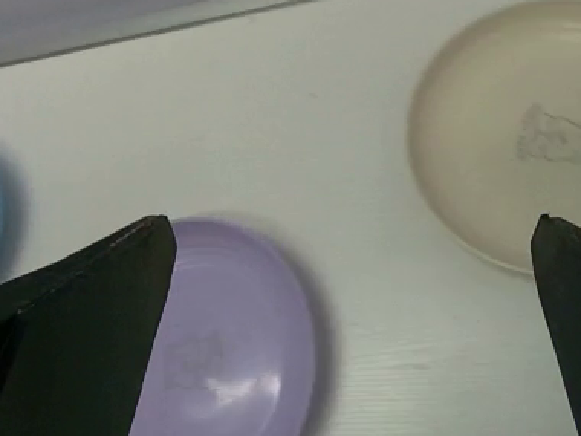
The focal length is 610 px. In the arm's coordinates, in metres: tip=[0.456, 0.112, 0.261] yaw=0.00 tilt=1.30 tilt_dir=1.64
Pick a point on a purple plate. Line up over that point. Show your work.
Purple plate: pixel (227, 392)
Spot straight below the gripper: (461, 348)
Error right in the picture ≈ -0.156 m
Error up in the picture ≈ -0.024 m
Picture right, in the arm's axes = (cos(yaw), sin(yaw)) = (cos(0.00), sin(0.00)) = (1.000, 0.000)
Picture up, in the arm's axes = (-sin(yaw), cos(yaw)) = (0.000, 1.000)
Move = error right · picture right + error up · picture up = -0.156 · (1.000, 0.000) + (-0.024) · (0.000, 1.000) = (-0.156, -0.024) m
Goal = tip + move = (0.456, 0.112) + (-0.156, -0.024) = (0.300, 0.088) m
Length of the move = √((-0.156)² + (-0.024)²) = 0.158 m
Lined up already (within 0.02 m)? 0.158 ≥ 0.02, so no
